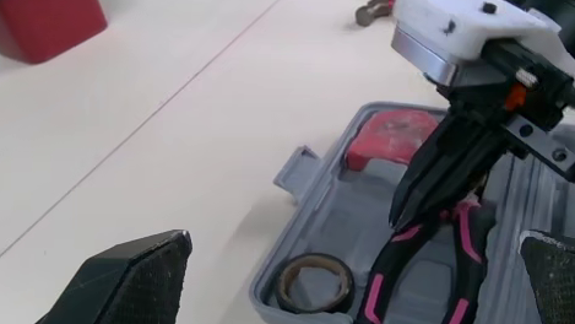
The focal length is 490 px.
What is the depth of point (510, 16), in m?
0.18
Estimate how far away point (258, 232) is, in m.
0.30
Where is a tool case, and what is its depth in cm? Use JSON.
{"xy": [341, 219], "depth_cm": 29.7}
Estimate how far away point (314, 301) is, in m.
0.26
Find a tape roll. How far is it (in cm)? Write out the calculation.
Position in the image: (330, 264)
Edge pixels: (276, 283), (353, 283)
Apparent span = 353 - 276 = 77 px
Real span ≈ 4.2 cm
Depth = focal length × real span / apparent span = 490 × 4.2 / 77 = 26.7 cm
